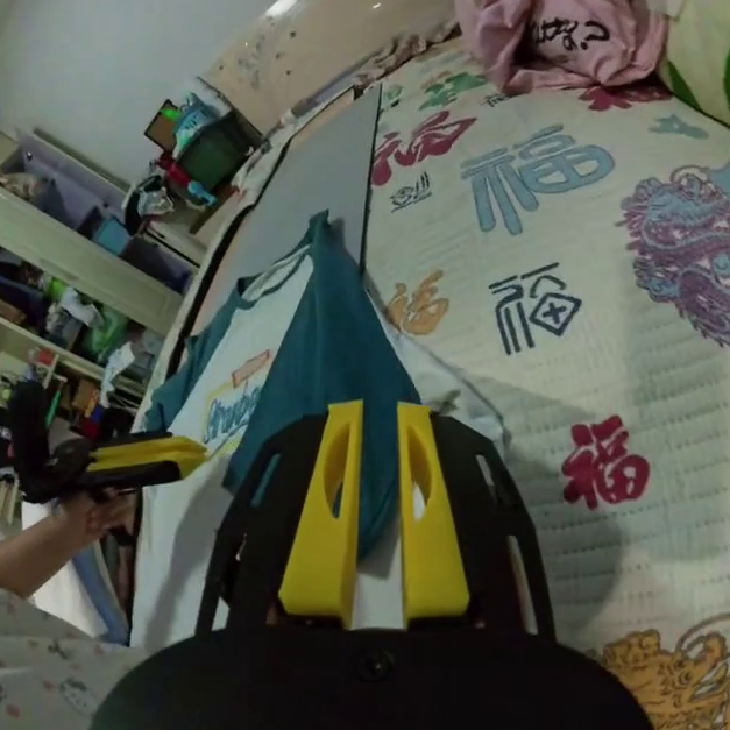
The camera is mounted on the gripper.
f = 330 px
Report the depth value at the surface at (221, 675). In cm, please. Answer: ~3.5 centimeters
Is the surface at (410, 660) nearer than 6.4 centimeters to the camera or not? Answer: yep
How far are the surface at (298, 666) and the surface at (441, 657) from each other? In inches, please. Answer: ~0.9 inches
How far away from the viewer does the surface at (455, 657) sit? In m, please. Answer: ~0.039 meters
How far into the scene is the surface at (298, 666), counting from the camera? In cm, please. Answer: ~3.8 centimeters
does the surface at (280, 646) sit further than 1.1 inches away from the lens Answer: yep
